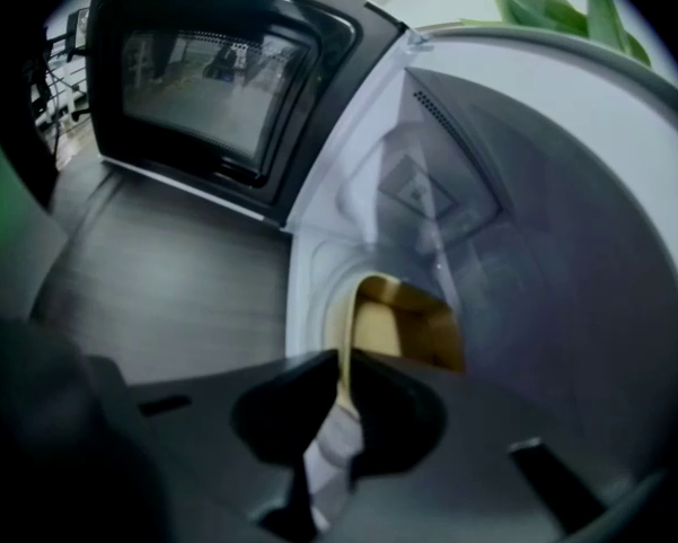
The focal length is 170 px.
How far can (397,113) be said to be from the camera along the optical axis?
0.096m

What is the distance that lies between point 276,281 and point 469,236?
323mm

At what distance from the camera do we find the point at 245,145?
14.1 cm

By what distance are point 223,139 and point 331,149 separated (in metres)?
0.120

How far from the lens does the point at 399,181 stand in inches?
7.61

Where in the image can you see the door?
(203, 85)

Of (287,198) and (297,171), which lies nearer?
(297,171)

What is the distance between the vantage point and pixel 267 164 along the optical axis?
0.157 meters

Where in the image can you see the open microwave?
(543, 208)

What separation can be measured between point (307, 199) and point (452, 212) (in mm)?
223

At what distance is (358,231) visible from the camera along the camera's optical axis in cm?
22.7

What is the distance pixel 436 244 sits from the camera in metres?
0.294

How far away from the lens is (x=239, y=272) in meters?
0.173

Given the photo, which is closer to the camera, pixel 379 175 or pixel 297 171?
pixel 297 171

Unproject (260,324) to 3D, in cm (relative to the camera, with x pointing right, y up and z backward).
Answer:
(-8.1, -5.5, -16.3)

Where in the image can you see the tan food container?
(405, 321)

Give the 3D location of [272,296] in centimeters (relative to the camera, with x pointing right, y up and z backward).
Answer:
(-7.4, -2.8, -18.2)

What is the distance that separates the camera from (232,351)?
138mm

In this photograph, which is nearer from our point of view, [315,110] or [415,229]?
[315,110]

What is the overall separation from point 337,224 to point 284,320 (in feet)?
0.429
